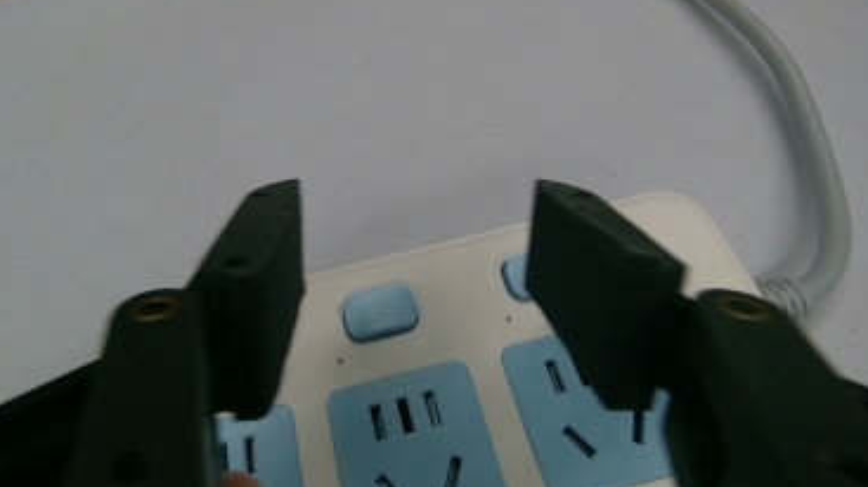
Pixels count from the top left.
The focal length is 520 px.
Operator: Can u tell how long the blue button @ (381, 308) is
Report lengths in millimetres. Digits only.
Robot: 18
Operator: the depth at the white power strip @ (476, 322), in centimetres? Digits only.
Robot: 12.5
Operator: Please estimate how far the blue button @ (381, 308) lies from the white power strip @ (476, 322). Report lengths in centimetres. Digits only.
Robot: 2.4
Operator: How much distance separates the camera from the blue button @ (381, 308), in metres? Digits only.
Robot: 0.129
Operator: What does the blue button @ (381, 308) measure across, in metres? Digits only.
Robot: 0.013
